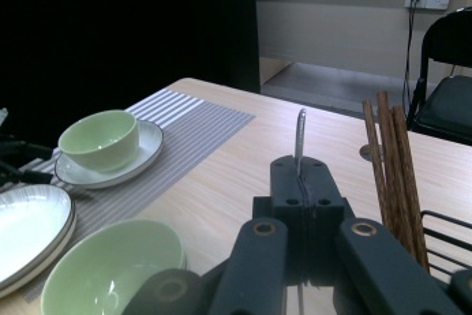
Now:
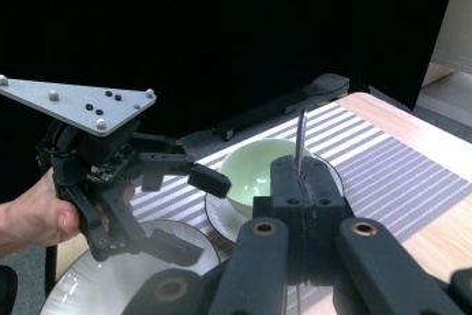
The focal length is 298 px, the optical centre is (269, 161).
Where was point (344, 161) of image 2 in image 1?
[170, 123]
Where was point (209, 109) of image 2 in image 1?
hidden
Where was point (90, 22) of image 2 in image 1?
out of view
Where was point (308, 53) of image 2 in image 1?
[161, 65]
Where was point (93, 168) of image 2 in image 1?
out of view
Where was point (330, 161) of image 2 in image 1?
[161, 125]
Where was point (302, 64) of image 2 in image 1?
[157, 76]
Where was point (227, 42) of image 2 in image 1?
[71, 64]
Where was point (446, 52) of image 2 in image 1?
[275, 47]
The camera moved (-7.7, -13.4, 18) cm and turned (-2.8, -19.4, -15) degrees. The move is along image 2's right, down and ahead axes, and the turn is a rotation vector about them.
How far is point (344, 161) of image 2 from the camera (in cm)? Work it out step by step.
In image 1: (170, 123)
Lens distortion: small
With the camera's turn undone = (170, 123) rotated by (2.8, 19.4, 15) degrees = (287, 100)
Shift in y = 100 - 161 = -61 px
Pixels from centre = 100 - 161 = -61 px
Depth = (focal length * move down - pixels from centre * move ahead) / shift = (298 * (-13.4) - (-61) * 18) / (-61) = (-3993.2 - (-1098)) / (-61) = -2895.2 / (-61) = 47.5 cm
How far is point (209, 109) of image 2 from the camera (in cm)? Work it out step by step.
In image 1: hidden, so can't triangulate
Depth by eye ≈ 151.0 cm
